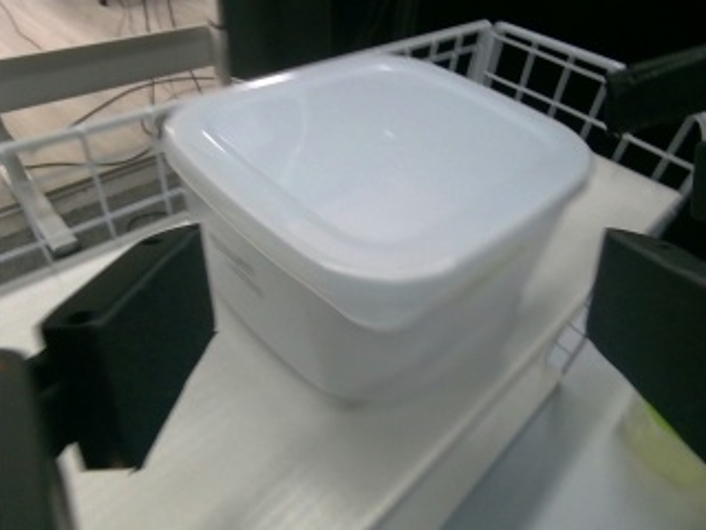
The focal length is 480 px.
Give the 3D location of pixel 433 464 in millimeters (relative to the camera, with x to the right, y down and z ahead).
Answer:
(25, 62, 147)

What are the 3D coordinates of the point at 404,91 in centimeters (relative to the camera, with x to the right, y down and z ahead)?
(2.1, -6.8, 18.8)

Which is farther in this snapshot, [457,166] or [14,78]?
[14,78]

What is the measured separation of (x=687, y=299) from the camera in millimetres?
80

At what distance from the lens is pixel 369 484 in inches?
5.43

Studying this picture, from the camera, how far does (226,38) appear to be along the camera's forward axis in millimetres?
1438

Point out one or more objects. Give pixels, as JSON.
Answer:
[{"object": "container", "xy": [376, 208]}]

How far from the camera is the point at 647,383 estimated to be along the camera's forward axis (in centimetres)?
8.9

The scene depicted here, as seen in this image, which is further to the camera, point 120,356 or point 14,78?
point 14,78

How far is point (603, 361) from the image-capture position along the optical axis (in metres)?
0.431

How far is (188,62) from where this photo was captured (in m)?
1.465

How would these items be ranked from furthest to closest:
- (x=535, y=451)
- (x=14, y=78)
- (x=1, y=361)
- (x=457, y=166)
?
(x=14, y=78) > (x=535, y=451) > (x=457, y=166) > (x=1, y=361)

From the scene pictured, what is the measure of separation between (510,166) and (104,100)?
214.9 cm

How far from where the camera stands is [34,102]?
4.438 feet

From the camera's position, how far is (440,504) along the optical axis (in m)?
0.315

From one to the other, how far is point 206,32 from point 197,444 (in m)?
1.531

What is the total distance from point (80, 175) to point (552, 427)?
1750mm

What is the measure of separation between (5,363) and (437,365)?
0.426 feet
